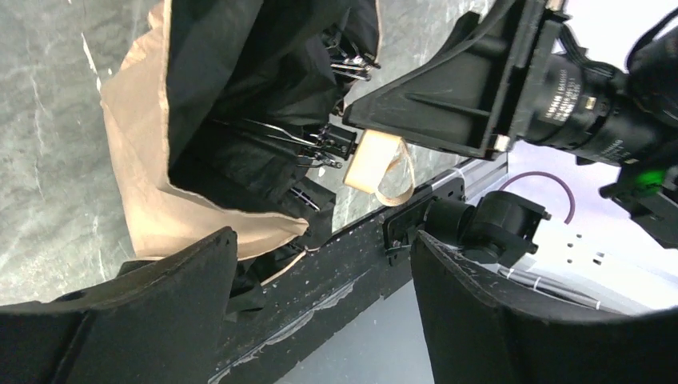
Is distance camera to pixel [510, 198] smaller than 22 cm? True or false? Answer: False
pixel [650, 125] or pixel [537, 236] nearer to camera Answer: pixel [650, 125]
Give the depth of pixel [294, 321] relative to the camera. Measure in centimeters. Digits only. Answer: 36.8
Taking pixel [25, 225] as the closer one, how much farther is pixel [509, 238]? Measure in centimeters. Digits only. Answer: 18.2
